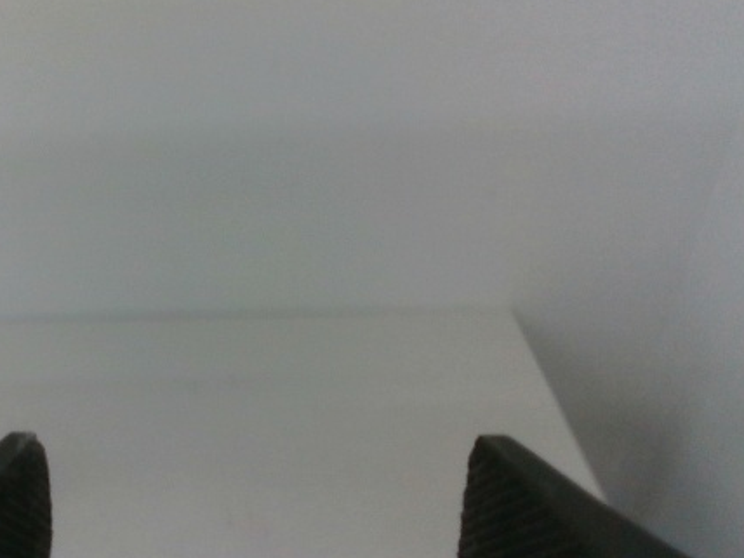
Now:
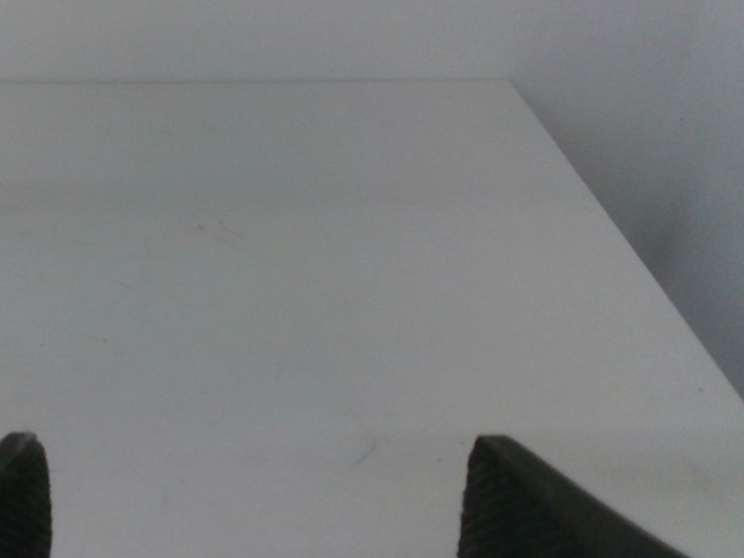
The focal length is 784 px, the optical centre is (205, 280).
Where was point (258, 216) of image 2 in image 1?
[286, 507]
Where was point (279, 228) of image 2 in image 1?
[306, 525]
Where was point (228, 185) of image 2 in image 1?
[257, 460]
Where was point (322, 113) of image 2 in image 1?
[341, 354]
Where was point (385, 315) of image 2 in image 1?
out of view
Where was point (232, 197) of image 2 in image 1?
[261, 478]
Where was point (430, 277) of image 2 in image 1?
out of view
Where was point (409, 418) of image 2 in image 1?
out of view
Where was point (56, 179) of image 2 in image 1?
[98, 454]
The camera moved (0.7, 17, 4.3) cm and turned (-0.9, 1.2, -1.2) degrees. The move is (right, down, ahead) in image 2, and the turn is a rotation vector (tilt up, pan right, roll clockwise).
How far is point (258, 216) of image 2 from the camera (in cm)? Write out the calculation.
Match in image 1: (286, 507)
Lens distortion: small
Without the rotation = (286, 507) rotated by (0.9, -1.2, 1.2) degrees = (265, 495)
Parallax in y = 495 − 216 = 279 px
Pixels from centre = 495 − 280 = 215 px
Depth = (focal length × move down − pixels from centre × move ahead) / parallax = (784 × 17 − 215 × 4.3) / 279 = (13328 − 924.5) / 279 = 12403.5 / 279 = 44.5 cm
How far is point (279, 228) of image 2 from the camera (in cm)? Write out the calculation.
Match in image 1: (306, 525)
Lens distortion: small
Without the rotation = (306, 525) rotated by (0.9, -1.2, 1.2) degrees = (284, 513)
Parallax in y = 513 − 228 = 285 px
Pixels from centre = 513 − 280 = 233 px
Depth = (focal length × move down − pixels from centre × move ahead) / parallax = (784 × 17 − 233 × 4.3) / 285 = (13328 − 1001.9) / 285 = 12326.1 / 285 = 43.2 cm
